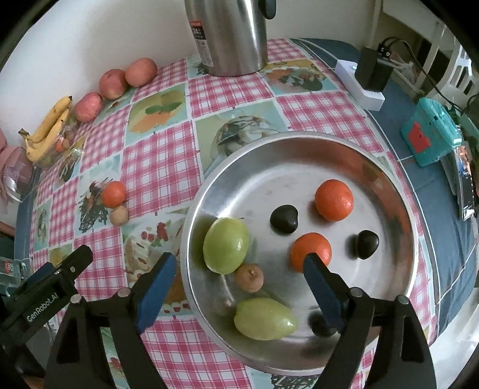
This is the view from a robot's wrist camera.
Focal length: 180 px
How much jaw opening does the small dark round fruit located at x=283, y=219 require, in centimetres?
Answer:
I'd say 2.6 centimetres.
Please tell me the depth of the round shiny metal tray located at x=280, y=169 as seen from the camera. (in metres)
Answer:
0.190 metres from the camera.
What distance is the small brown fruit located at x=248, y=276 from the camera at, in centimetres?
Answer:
I'd say 14.8 centimetres.
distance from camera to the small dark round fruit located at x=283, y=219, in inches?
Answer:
6.4 inches.
